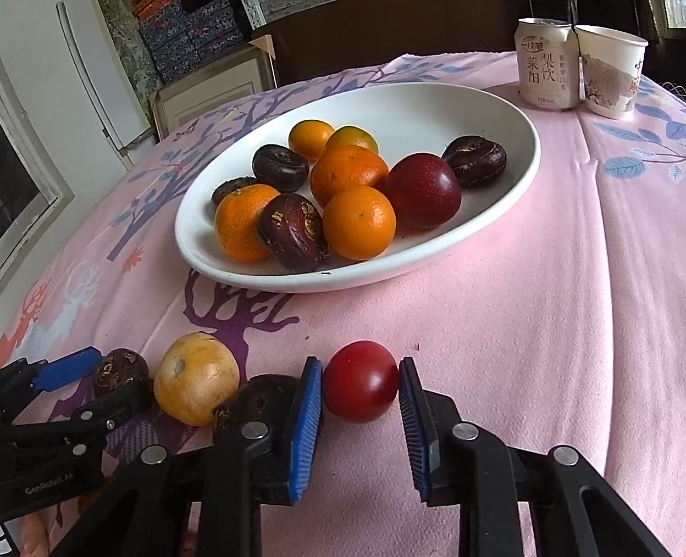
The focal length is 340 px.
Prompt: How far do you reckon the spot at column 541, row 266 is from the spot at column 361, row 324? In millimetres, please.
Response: Around 93 millimetres.

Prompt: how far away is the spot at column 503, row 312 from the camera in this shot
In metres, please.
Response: Somewhere near 0.138 metres.

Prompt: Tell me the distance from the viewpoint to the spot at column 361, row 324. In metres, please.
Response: Depth: 0.158 metres.

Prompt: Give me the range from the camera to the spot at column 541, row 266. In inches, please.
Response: It's 5.7 inches away.

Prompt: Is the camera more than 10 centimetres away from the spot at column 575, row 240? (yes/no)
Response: yes

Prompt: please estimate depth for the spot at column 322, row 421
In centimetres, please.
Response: Its depth is about 12.9 centimetres.

